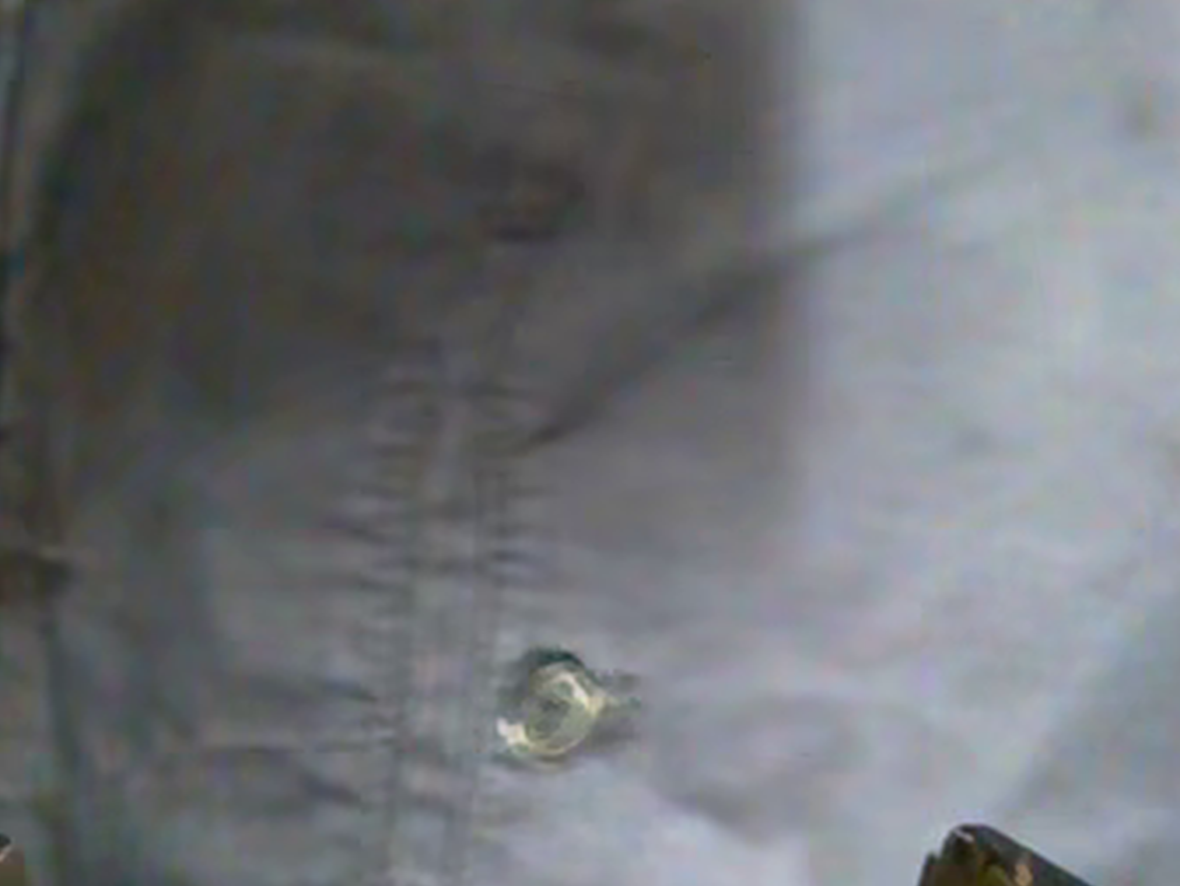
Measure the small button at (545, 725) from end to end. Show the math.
Real size ~ 1.8 cm
Edge pixels: (525, 756), (583, 669)
Size in pixels = sqrt((583 - 525)**2 + (756 - 669)**2) = 105 px
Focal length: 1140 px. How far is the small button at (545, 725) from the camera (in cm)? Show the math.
Depth = focal length * real size / size in pixels = 1140 * 1.8 / 105 = 19.5 cm
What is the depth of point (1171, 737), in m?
0.271
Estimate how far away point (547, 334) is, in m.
0.179
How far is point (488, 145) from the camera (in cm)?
16.9
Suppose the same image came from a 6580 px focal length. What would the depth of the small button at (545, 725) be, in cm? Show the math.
Depth = focal length * real size / size in pixels = 6580 * 1.8 / 105 = 112.8 cm
